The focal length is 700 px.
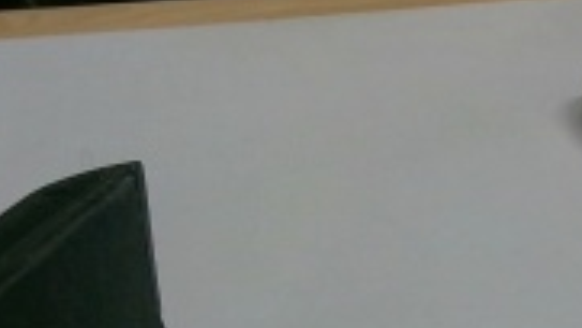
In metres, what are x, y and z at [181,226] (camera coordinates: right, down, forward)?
(-0.039, 0.024, 0.276)

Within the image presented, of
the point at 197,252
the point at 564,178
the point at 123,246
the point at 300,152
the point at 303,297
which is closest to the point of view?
the point at 123,246

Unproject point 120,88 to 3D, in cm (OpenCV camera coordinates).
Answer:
(-8.2, -3.8, 36.9)

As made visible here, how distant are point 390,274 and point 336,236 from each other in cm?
2.9

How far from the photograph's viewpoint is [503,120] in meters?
0.334

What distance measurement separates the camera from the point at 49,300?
2.92 inches

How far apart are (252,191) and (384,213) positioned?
5.5cm

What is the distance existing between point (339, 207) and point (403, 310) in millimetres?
61

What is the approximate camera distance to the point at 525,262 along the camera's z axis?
0.248 meters

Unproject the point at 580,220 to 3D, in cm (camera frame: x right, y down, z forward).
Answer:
(11.7, 2.3, 26.7)

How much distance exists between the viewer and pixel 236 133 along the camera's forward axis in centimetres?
33.1

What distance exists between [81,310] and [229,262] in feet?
0.588

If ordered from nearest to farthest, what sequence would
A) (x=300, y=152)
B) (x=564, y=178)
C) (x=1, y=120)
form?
(x=564, y=178) → (x=300, y=152) → (x=1, y=120)

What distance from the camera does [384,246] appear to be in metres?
0.261

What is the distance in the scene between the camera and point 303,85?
14.47 inches

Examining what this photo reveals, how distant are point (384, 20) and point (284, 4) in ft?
0.326

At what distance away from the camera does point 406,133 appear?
327mm

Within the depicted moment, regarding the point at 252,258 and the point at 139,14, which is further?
the point at 139,14

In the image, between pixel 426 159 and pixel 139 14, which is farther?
pixel 139 14

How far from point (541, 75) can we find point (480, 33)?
61mm

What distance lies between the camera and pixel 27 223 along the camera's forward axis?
0.261ft

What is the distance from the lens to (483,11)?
0.449 m
